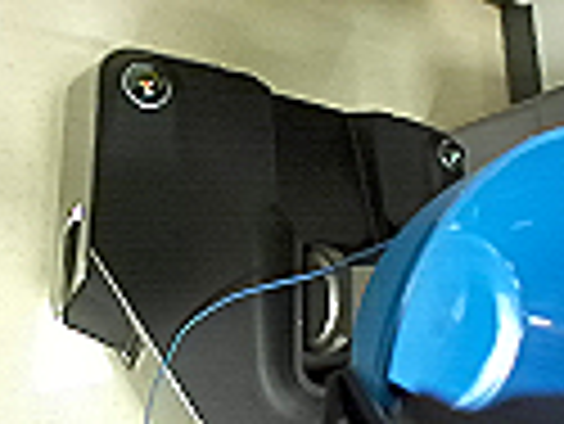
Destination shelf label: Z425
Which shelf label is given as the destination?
The destination shelf label is Z425.

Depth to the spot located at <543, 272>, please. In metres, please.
0.186 m.

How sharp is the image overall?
Blurry and low resolution

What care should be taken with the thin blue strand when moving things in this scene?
Move slowly and keep the strand clear so it doesn't snag or get pulled.

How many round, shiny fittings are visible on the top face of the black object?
There are two round, shiny fittings visible.

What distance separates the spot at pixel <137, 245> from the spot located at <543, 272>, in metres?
0.382 m.

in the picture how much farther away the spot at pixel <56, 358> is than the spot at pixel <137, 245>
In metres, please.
0.228 m.

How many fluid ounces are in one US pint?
There are 16 US fluid ounces in one US pint.

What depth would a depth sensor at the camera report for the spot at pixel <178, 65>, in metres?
0.526 m.

